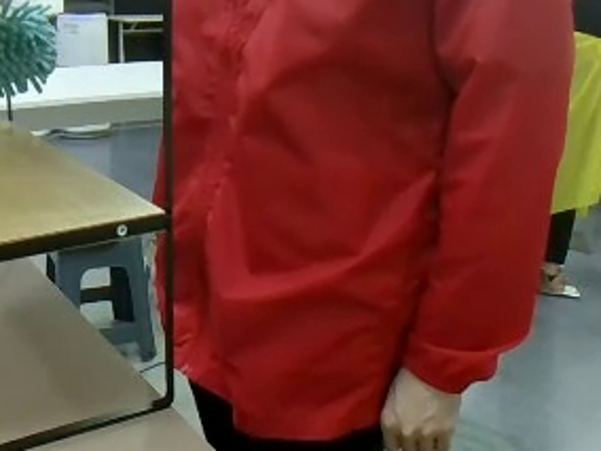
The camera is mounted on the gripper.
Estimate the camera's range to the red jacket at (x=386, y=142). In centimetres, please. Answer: Looks like 58.7 cm.
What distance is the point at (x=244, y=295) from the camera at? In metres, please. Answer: 0.629 m, roughly.
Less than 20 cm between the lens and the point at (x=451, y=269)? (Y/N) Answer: N
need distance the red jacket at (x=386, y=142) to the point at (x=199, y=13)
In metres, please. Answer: Just about 0.230 m.
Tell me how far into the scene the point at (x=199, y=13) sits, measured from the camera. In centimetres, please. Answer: 69.0 cm.
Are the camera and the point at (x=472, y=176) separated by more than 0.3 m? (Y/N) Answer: Y
